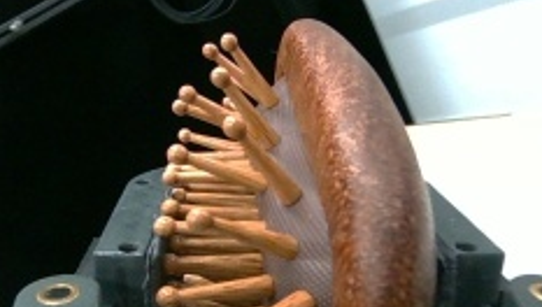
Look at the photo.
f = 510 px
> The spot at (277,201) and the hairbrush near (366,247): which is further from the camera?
spot at (277,201)
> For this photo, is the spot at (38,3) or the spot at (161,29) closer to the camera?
spot at (38,3)
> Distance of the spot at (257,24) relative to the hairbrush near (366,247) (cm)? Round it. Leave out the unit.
150
